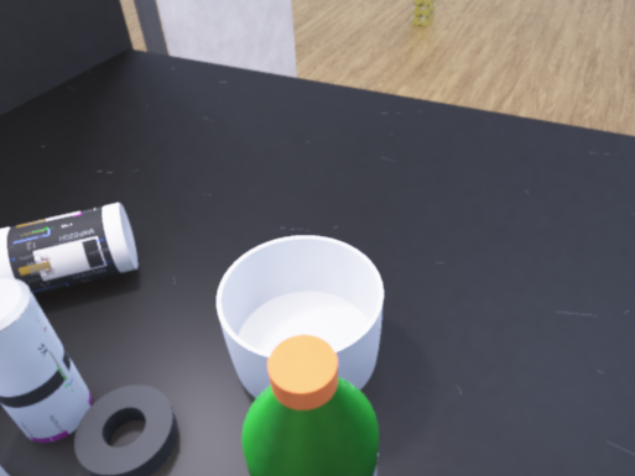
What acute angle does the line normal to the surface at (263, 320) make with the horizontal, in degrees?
90
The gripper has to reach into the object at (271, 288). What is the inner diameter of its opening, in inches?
4.9
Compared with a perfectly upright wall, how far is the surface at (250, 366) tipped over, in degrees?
1
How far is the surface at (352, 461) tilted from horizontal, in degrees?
61
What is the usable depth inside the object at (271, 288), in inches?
2.6
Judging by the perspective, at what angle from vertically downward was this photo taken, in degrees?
49
